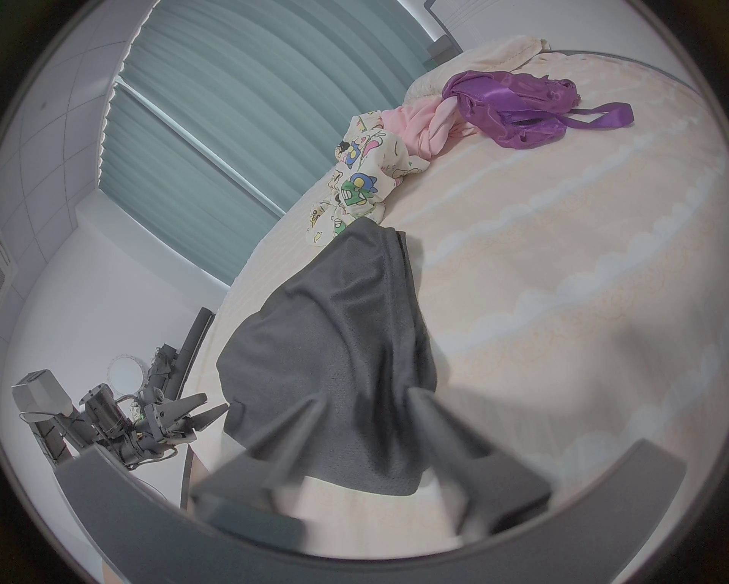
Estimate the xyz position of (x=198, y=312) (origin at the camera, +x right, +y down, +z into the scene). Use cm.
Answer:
(-223.9, 27.4, 217.2)

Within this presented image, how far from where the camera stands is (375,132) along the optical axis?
22.0cm

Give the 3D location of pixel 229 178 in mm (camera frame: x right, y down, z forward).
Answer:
(-1193, -1013, 1385)

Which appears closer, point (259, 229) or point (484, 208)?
point (484, 208)

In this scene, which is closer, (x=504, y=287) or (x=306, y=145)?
(x=504, y=287)

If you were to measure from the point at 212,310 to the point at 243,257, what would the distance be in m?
0.844

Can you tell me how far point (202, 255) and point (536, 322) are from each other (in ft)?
9.662

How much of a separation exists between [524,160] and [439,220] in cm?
11.3

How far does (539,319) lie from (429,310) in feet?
0.231

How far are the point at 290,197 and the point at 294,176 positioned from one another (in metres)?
0.204

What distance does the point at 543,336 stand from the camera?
0.077 m

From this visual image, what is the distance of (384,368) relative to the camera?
0.124 m

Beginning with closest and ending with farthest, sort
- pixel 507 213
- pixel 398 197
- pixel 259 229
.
pixel 507 213 → pixel 398 197 → pixel 259 229

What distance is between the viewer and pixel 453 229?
0.521 ft

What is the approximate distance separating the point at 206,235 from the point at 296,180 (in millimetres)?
1310

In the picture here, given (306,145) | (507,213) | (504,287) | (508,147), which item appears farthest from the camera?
(306,145)

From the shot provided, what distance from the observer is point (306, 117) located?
1.089 m

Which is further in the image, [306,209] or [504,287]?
[306,209]

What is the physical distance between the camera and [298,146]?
125.3 cm

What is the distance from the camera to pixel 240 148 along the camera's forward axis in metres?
1.208

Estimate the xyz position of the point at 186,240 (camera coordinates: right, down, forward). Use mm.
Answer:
(-2156, -635, 1844)

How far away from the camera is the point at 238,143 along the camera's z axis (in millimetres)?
1175

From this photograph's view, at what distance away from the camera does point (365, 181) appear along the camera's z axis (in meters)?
0.218
